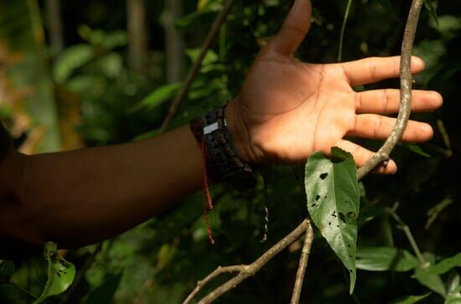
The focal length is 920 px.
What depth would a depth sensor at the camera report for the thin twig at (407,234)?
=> 845 millimeters.
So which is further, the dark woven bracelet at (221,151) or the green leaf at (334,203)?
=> The dark woven bracelet.
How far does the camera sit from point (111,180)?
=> 870 millimeters.
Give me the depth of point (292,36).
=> 812 millimeters.
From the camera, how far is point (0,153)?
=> 842 millimeters.
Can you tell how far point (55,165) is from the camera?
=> 873 millimeters.
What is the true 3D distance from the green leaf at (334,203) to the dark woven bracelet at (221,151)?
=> 202 millimeters.
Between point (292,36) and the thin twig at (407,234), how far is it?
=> 211 millimeters.
